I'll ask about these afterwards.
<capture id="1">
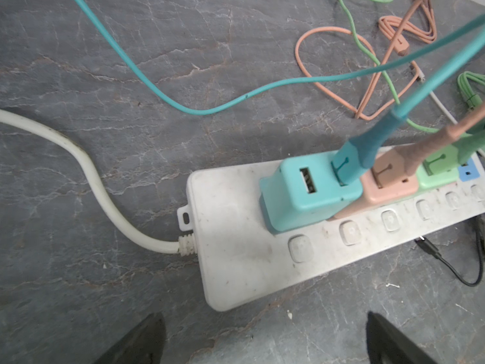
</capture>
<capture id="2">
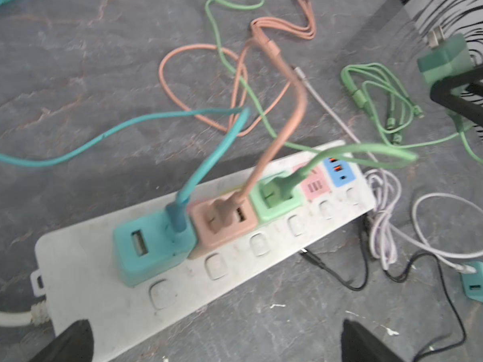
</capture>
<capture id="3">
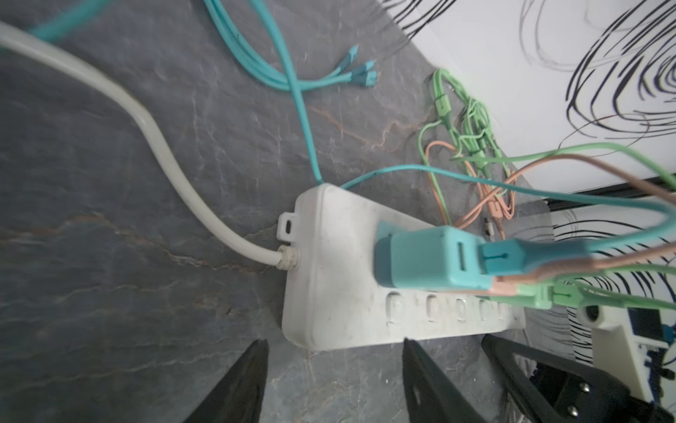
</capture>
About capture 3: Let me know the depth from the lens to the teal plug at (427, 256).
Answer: About 4.3 inches.
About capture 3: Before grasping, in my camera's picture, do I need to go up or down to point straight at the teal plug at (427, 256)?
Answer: Up.
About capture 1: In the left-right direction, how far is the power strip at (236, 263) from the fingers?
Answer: 0.7 inches left.
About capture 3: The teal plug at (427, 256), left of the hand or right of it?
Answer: Right.
